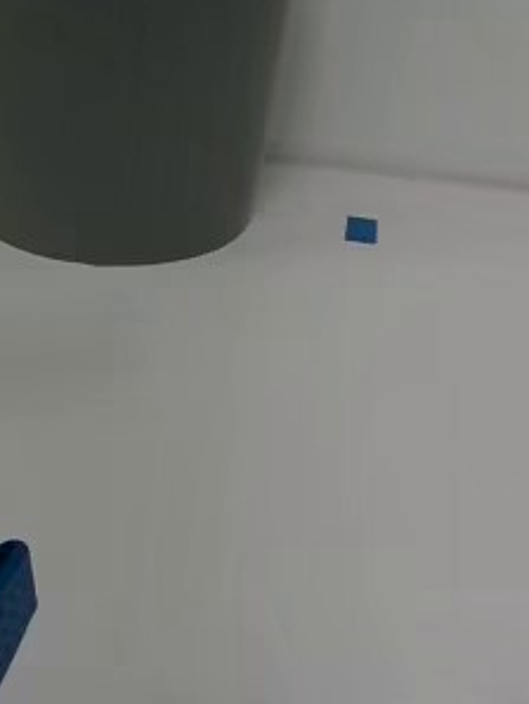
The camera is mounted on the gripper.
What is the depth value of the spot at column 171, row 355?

0.429 m

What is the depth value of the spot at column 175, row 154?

0.474 m

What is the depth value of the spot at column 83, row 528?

0.328 m

